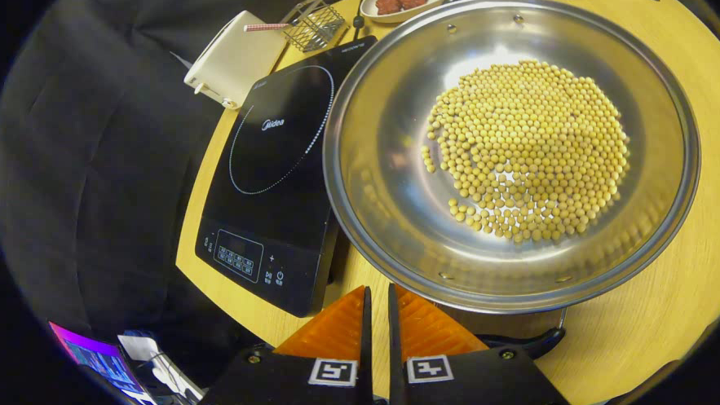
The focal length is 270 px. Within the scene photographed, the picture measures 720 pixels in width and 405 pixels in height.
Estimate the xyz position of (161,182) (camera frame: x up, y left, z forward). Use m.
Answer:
(0.056, 0.681, 0.710)

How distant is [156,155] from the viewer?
2.246 feet

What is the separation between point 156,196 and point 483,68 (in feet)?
3.153

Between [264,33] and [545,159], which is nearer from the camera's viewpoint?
[545,159]

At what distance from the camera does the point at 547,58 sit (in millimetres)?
156

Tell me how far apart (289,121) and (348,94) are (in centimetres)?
11.7

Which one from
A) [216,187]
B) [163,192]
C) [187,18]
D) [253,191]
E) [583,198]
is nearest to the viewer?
[583,198]

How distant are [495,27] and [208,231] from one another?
0.444 metres

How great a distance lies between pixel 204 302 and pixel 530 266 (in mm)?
1082

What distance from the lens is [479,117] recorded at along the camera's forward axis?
191 millimetres

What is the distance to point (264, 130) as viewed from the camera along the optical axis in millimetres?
317

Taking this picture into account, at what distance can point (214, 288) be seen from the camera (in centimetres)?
38.0

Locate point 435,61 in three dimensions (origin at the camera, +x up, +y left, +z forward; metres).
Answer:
(0.148, -0.070, 0.204)

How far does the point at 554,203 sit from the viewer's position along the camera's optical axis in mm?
147

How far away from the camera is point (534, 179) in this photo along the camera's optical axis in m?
0.159

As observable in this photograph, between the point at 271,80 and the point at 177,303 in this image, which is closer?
the point at 271,80

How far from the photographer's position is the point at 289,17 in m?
0.351

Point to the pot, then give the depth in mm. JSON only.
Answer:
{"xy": [510, 149], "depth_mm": 173}
